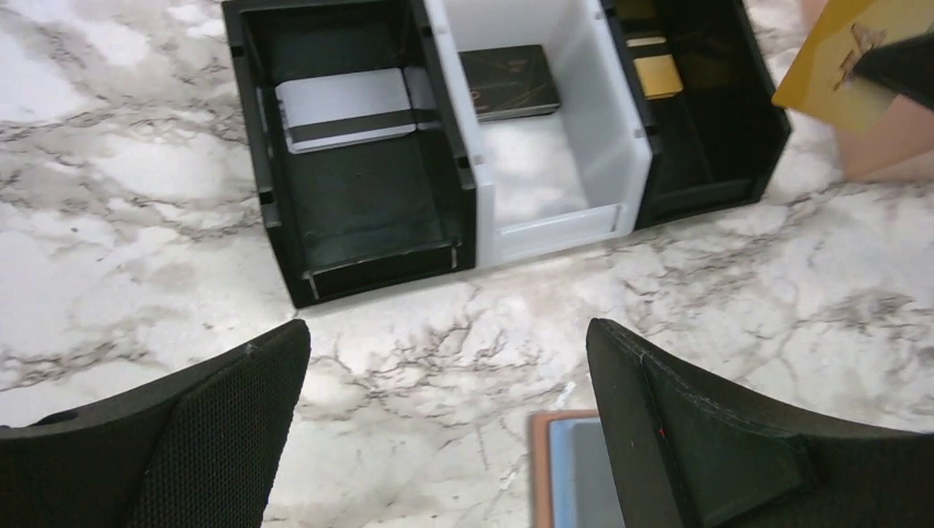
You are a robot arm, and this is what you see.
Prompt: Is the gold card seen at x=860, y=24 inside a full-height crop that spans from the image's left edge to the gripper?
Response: no

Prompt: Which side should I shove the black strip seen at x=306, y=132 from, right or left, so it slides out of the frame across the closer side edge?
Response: right

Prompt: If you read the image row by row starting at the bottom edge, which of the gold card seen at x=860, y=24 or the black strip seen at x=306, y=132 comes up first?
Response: the black strip

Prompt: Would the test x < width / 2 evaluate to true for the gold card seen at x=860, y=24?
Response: no

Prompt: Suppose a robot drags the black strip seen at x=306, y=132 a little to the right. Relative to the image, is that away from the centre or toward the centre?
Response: toward the centre

